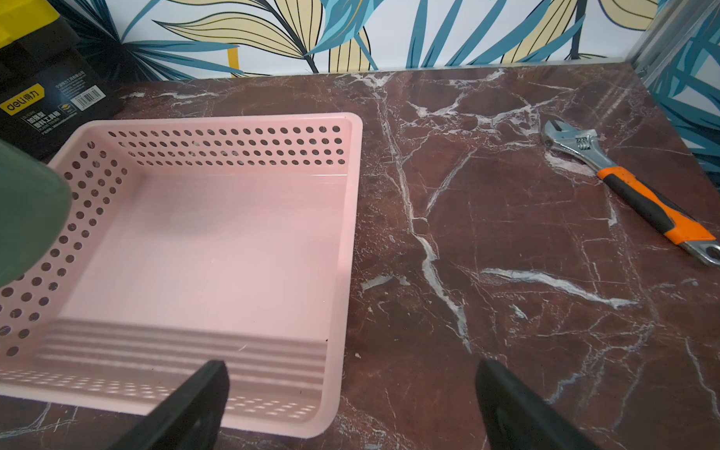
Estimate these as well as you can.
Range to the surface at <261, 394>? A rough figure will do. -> The surface at <261, 394> appears at a camera distance of 23 cm.
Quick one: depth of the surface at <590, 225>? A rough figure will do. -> The camera depth at the surface at <590, 225> is 29 cm.
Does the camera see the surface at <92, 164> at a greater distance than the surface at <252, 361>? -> yes
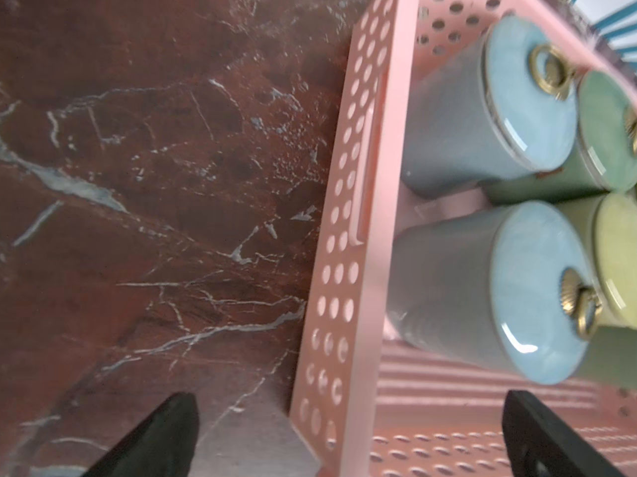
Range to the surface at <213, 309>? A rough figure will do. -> The surface at <213, 309> appears at a camera distance of 17 cm.
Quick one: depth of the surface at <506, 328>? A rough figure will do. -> The camera depth at the surface at <506, 328> is 14 cm.
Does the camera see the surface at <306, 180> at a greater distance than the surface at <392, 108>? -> yes
